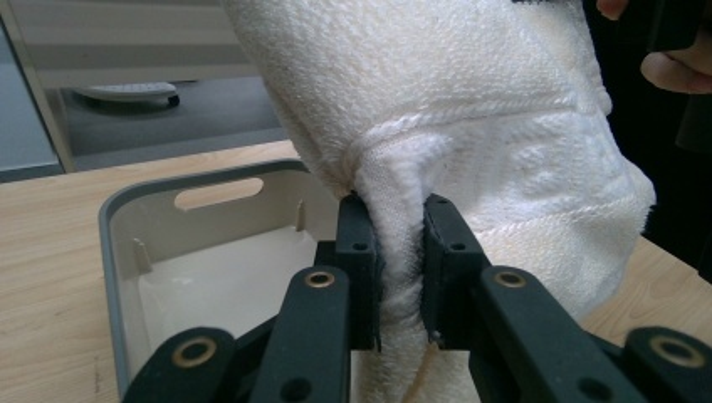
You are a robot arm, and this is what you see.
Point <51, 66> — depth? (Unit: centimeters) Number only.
109
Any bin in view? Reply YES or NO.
YES.
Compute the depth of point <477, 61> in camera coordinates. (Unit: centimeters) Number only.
11
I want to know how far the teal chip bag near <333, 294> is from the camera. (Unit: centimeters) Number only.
Not in frame.
